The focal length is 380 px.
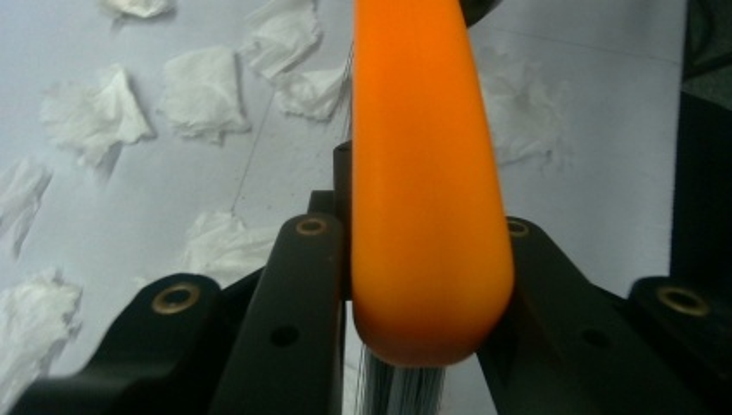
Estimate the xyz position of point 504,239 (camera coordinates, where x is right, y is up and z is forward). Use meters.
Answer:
(0.026, -0.006, 0.070)

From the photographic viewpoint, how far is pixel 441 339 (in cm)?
6.7

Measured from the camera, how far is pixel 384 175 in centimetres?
7.4

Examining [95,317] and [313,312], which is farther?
[95,317]

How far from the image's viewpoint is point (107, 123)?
0.19 meters

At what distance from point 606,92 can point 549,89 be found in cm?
2.9

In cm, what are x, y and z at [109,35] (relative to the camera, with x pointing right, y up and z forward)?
(-14.6, 9.8, 21.1)

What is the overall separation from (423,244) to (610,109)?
0.561ft

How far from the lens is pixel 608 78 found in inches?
7.45

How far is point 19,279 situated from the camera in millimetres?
179

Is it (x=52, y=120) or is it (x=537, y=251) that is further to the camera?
(x=52, y=120)

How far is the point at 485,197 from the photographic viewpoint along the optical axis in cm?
7.2

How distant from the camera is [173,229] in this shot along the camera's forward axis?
0.596ft

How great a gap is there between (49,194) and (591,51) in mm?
288

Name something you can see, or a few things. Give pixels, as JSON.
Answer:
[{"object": "orange handle", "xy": [423, 173]}]

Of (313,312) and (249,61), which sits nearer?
(313,312)

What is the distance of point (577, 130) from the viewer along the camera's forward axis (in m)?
0.18

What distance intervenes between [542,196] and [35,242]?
0.25 m
